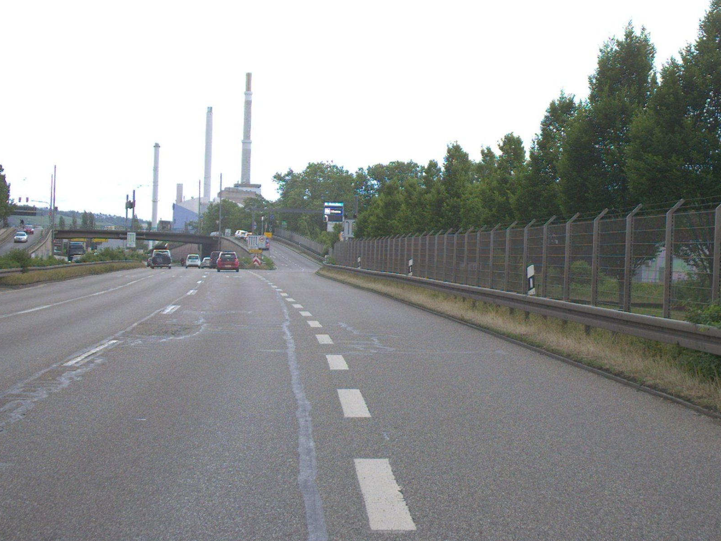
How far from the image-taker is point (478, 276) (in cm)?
4476

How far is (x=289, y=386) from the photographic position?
1786 cm

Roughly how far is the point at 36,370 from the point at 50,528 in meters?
11.6

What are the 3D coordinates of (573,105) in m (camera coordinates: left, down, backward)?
(-6.38, -4.91, -46.41)

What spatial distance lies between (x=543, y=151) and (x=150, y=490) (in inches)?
1464

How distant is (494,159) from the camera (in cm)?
6260

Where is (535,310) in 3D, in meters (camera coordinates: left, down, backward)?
(-3.37, 0.76, -29.87)

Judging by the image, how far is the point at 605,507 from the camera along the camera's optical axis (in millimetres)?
9393

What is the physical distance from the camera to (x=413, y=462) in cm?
1130

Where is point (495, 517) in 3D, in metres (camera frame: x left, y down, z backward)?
(-0.78, 1.42, -8.98)

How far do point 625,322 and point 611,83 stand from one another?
1760 cm

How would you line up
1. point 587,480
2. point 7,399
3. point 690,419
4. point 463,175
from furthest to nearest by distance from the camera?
point 463,175 > point 7,399 > point 690,419 > point 587,480

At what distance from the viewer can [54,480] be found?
10.2m

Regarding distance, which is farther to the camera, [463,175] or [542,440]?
[463,175]

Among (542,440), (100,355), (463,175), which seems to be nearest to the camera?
(542,440)

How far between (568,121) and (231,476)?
3716cm

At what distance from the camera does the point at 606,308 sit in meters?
25.2

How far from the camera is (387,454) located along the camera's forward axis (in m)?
12.0

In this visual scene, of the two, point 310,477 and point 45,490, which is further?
point 310,477

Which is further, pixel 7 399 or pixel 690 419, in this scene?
pixel 7 399

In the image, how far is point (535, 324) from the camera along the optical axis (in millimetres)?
28943

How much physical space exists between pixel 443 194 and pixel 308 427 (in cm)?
5711

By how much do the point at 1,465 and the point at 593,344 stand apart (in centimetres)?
1382
